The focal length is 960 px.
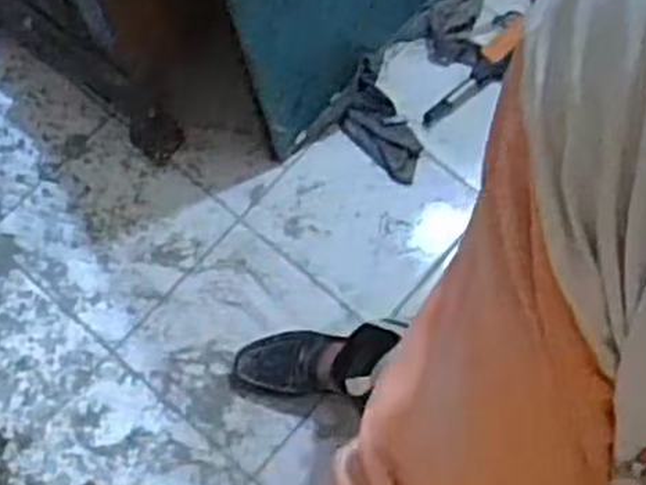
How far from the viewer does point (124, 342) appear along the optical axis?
5.139 ft

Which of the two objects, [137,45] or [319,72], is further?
[319,72]

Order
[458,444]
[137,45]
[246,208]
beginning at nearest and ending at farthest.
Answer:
[458,444], [137,45], [246,208]

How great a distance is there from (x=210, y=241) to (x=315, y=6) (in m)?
0.449

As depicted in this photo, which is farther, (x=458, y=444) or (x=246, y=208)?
(x=246, y=208)

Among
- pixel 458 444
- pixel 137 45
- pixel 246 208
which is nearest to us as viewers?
pixel 458 444

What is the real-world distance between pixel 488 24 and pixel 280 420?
796 mm

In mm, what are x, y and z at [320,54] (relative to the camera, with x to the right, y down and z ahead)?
(-4, -323, 1651)

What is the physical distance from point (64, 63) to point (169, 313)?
43.7 cm

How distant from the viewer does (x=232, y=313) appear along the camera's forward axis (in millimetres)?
1581

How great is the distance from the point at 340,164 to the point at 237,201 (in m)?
0.190

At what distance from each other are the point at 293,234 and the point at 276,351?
8.91 inches

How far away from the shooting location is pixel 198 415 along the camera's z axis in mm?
1525

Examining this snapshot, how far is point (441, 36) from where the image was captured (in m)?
1.744

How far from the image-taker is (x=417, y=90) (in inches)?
66.51

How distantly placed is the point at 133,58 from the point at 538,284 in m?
1.280

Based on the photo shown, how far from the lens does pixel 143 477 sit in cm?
148.7

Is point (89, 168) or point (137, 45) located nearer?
point (137, 45)

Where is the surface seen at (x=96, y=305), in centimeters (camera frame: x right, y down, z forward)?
(-37.5, 10.4, 159.1)

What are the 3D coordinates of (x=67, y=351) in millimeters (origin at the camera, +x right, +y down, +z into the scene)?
(-415, 176, 1558)

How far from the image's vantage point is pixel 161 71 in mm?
1533

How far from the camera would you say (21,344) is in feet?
5.124

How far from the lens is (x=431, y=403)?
40.1cm
